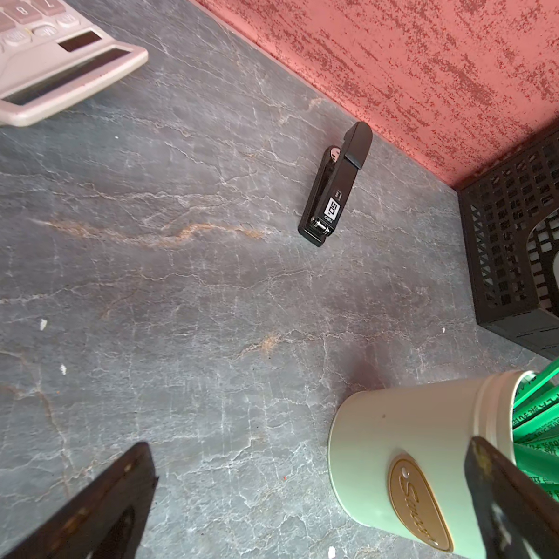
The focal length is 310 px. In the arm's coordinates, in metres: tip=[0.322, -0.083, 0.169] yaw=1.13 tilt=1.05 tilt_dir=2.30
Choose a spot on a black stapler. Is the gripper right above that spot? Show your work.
Black stapler: pixel (342, 160)
Spot straight below the gripper: (176, 448)
Gap right in the image: about 0.117 m
Gap up in the image: about 0.266 m
Image right, in the arm's axes = (cos(yaw), sin(yaw)) = (cos(1.13), sin(1.13)) = (0.427, 0.904)
Image up, in the arm's axes = (-sin(yaw), cos(yaw)) = (-0.904, 0.427)
Move = gap right * image right + gap up * image up = 0.117 * (0.427, 0.904) + 0.266 * (-0.904, 0.427) = (-0.191, 0.219) m
Target = tip + move = (0.322, -0.083) + (-0.191, 0.219) = (0.131, 0.136) m
Distance to move = sqrt((-0.191)^2 + 0.219^2) = 0.291 m
Lined up (within 0.02 m)? 0.291 >= 0.02, so no
